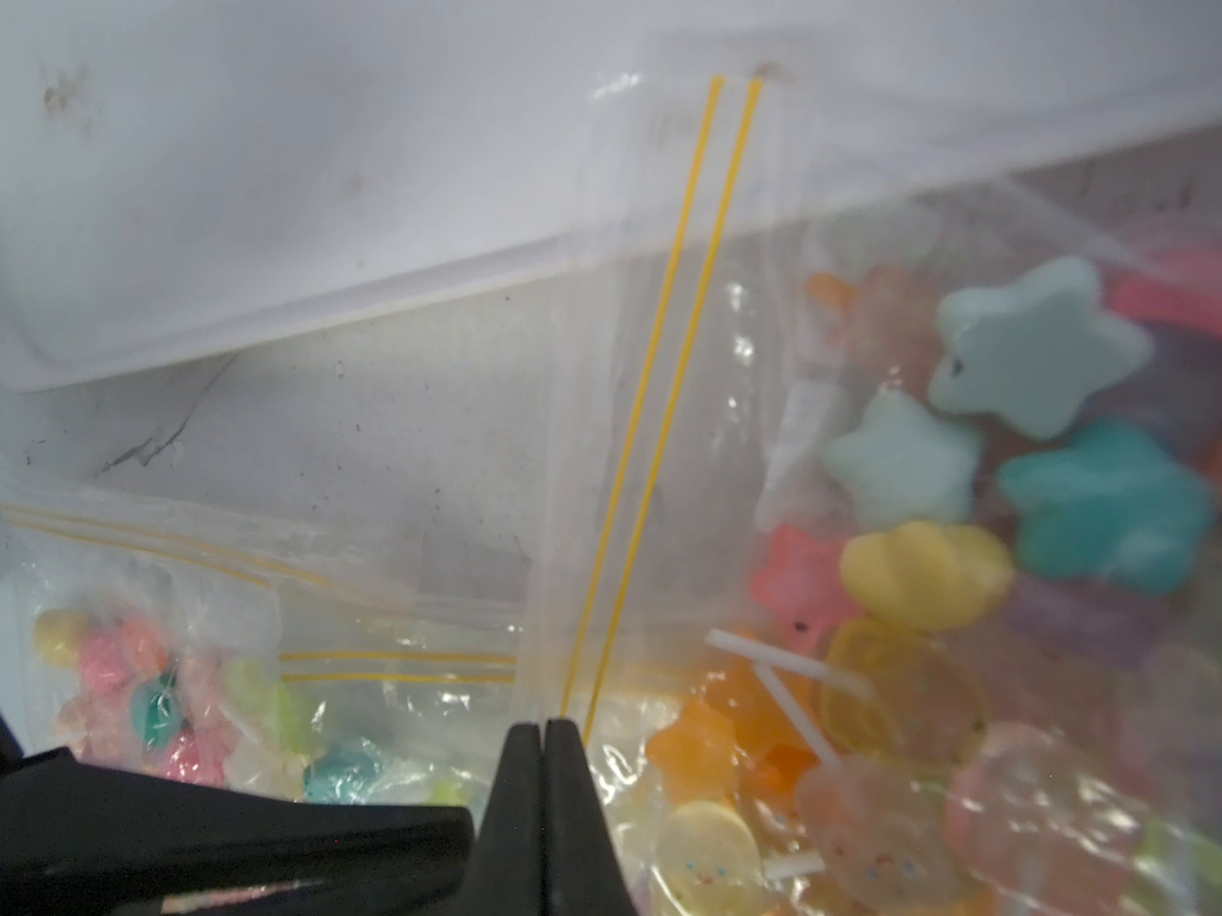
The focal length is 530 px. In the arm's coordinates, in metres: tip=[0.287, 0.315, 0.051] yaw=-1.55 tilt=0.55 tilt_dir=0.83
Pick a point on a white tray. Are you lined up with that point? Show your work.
White tray: pixel (227, 172)
Going straight down, the gripper lands at: (588, 684)
Error right in the image ≈ -0.112 m
Error up in the image ≈ 0.120 m
Image right, in the arm's axes = (cos(yaw), sin(yaw)) = (cos(-1.55), sin(-1.55)) = (0.021, -1.000)
Image up, in the arm's axes = (-sin(yaw), cos(yaw)) = (1.000, 0.021)
Move = error right * image right + error up * image up = -0.112 * (0.021, -1.000) + 0.120 * (1.000, 0.021) = (0.118, 0.115) m
Target = tip + move = (0.287, 0.315) + (0.118, 0.115) = (0.405, 0.430) m
Distance to move = sqrt(0.118^2 + 0.115^2) = 0.165 m
Lined up (within 0.02 m)? 0.165 >= 0.02, so no
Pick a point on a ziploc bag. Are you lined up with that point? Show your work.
Ziploc bag: pixel (913, 649)
Going straight down, the gripper lands at: (588, 684)
Error right in the image ≈ 0.058 m
Error up in the image ≈ 0.023 m
Image right, in the arm's axes = (cos(yaw), sin(yaw)) = (cos(-1.55), sin(-1.55)) = (0.021, -1.000)
Image up, in the arm's axes = (-sin(yaw), cos(yaw)) = (1.000, 0.021)
Move = error right * image right + error up * image up = 0.058 * (0.021, -1.000) + 0.023 * (1.000, 0.021) = (0.024, -0.058) m
Target = tip + move = (0.287, 0.315) + (0.024, -0.058) = (0.311, 0.257) m
Distance to move = sqrt(0.024^2 + (-0.058)^2) = 0.063 m
Lined up (within 0.02 m)? 0.063 >= 0.02, so no
